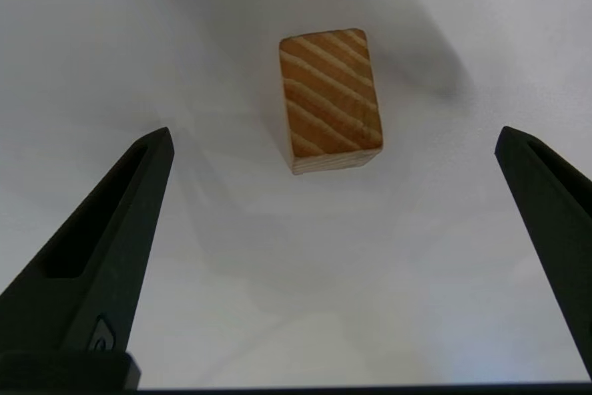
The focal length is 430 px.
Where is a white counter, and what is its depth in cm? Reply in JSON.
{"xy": [9, 47], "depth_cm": 11.3}
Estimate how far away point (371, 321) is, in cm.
20.8
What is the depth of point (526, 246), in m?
0.192
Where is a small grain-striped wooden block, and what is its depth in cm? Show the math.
Location: (329, 97)
Opposite edges: (285, 106), (377, 95)
Apparent span = √((377 − 285)² + (106 − 95)²) = 93 px
Actual span ≈ 2.5 cm
Depth = focal length × actual span ÷ apparent span = 430 × 2.5 ÷ 93 = 11.6 cm
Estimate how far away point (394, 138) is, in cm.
14.7
